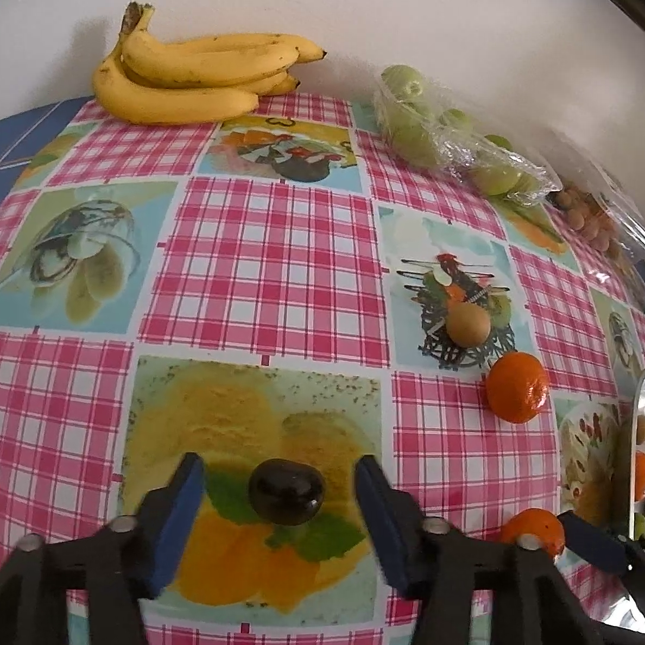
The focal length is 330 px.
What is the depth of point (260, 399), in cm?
14.5
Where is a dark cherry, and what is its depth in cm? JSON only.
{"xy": [285, 492], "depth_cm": 11.0}
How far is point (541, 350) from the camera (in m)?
0.177
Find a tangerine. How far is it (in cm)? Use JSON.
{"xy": [518, 387], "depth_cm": 13.1}
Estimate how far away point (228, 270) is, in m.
0.168
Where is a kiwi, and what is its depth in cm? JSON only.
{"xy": [469, 327], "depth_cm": 15.3}
